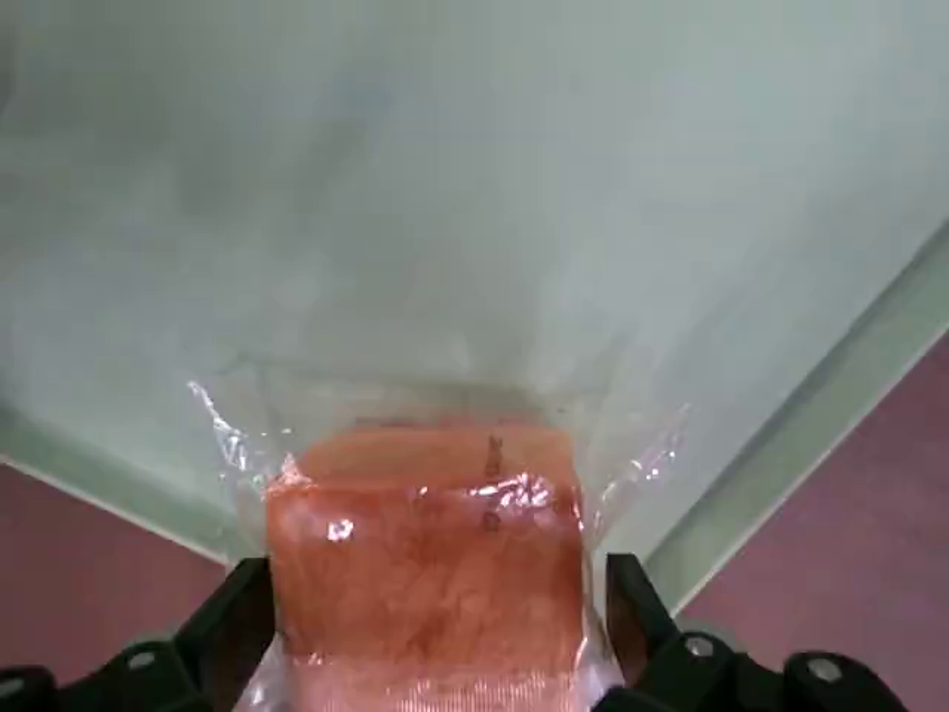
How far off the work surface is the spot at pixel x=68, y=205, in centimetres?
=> Its height is 0.0 cm.
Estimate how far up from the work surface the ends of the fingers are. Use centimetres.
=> The drop is 2.5 cm.
